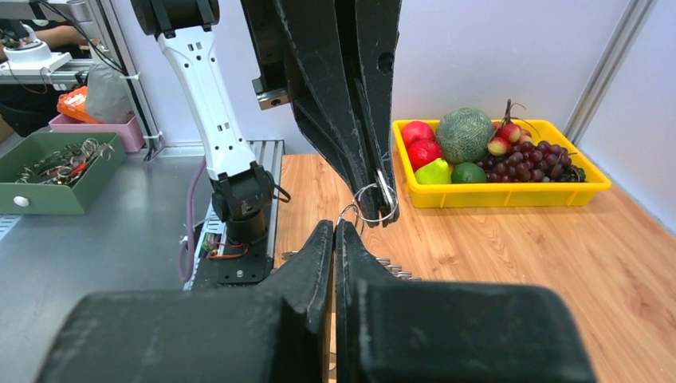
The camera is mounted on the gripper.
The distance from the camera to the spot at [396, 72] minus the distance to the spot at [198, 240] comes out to 15.6 cm.
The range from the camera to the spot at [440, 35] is 70.2 cm.
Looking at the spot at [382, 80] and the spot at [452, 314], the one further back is the spot at [382, 80].
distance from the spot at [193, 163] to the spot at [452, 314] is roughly 79.4 cm
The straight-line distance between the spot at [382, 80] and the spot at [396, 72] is 64.2 cm.
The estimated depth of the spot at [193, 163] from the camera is 75.5 cm.
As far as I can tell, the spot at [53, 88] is 112.0 cm from the camera.
